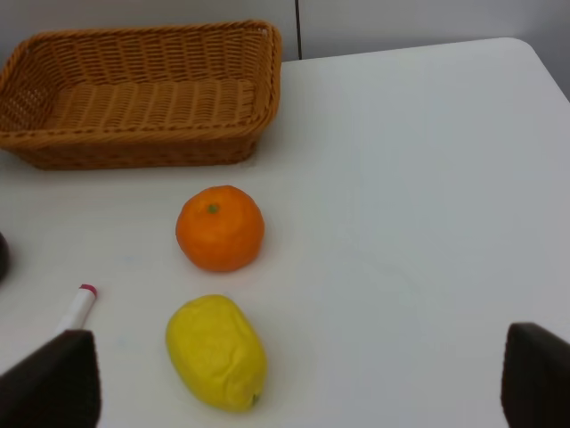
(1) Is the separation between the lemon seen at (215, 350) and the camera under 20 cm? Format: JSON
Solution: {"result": false}
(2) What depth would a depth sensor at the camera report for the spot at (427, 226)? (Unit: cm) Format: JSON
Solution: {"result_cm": 47.1}
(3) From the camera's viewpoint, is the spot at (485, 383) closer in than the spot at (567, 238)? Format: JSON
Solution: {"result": true}
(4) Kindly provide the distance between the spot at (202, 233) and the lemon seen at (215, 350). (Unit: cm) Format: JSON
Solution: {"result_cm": 10.3}
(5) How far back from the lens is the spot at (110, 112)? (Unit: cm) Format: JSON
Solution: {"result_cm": 61.6}
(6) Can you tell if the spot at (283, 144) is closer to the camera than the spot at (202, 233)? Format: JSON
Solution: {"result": false}
